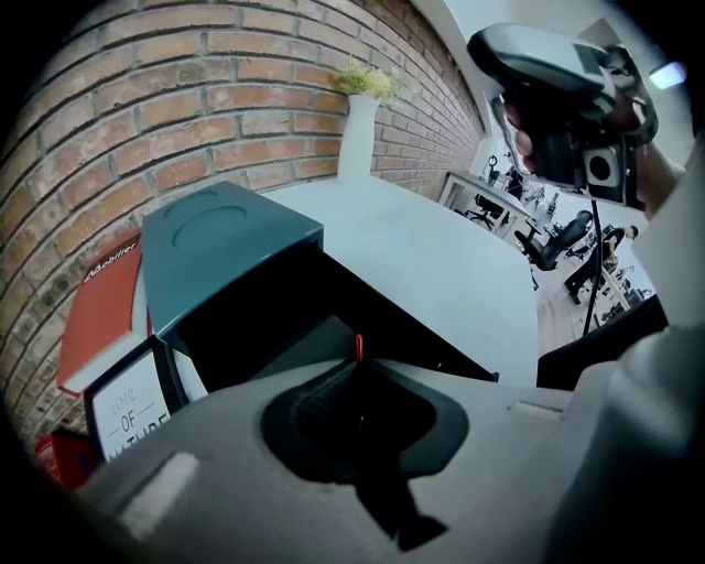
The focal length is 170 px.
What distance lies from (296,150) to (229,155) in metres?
0.17

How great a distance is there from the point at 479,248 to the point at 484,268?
7.7 cm

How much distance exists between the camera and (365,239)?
27.7cm

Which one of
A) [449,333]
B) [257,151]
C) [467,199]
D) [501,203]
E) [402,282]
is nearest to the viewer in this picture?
[449,333]

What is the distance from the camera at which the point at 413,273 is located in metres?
0.24

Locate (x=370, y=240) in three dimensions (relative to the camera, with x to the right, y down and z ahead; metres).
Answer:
(0.027, -0.066, 0.278)

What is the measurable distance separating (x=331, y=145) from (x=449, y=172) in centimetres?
145.1

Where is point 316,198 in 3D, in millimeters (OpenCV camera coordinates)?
(-89, -188, 360)

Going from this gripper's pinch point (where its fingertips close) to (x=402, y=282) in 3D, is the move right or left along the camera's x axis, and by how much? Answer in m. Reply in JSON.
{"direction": "right", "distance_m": 0.057}

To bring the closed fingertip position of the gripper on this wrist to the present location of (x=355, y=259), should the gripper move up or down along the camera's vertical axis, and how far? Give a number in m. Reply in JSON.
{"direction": "up", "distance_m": 0.083}

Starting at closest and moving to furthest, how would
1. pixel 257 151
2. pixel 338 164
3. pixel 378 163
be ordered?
pixel 257 151 < pixel 338 164 < pixel 378 163

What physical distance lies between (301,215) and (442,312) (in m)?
0.20

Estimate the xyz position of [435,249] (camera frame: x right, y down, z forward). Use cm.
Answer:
(14.9, -5.6, 28.7)

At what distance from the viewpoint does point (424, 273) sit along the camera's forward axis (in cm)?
23.9

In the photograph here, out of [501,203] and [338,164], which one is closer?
[338,164]

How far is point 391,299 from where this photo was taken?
0.20 m

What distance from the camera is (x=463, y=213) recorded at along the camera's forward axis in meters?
2.55

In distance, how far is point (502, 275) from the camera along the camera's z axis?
268 mm

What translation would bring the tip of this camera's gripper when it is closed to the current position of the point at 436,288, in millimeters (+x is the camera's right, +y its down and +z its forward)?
(109, -41, 113)

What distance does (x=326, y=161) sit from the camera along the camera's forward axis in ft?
1.40

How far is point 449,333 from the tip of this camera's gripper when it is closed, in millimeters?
124

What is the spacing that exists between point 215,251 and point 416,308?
21.4 centimetres

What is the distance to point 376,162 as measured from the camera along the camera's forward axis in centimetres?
58.0

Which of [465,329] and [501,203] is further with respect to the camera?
[501,203]

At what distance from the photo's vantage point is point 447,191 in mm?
1400

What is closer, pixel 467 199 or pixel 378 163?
pixel 378 163

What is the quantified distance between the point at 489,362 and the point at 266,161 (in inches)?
21.26
